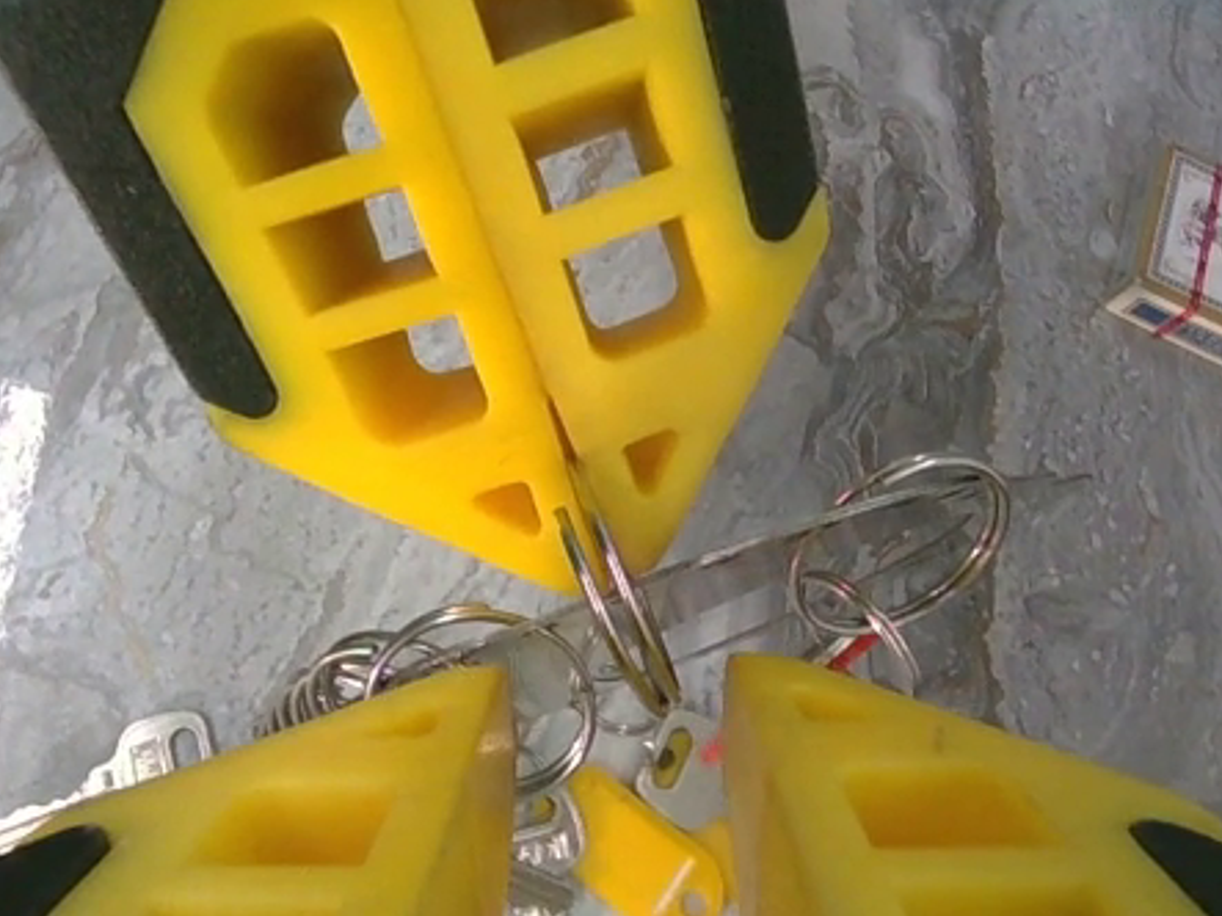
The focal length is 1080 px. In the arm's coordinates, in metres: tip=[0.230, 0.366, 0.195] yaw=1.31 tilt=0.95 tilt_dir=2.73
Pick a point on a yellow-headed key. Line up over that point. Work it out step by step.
Yellow-headed key: pixel (649, 862)
Where the gripper would land: (615, 717)
Offset right in the image ≈ 0.039 m
Offset up in the image ≈ -0.009 m
Image right, in the arm's axes = (cos(yaw), sin(yaw)) = (cos(1.31), sin(1.31)) = (0.258, 0.966)
Image up, in the arm's axes = (-sin(yaw), cos(yaw)) = (-0.966, 0.258)
Move = offset right · image right + offset up · image up = 0.039 · (0.258, 0.966) + (-0.009) · (-0.966, 0.258) = (0.019, 0.035) m
New position = tip + move = (0.230, 0.366) + (0.019, 0.035) = (0.249, 0.401) m
Distance to move = √(0.019² + 0.035²) = 0.040 m
Lined up already (within 0.02 m)? 0.040 ≥ 0.02, so no
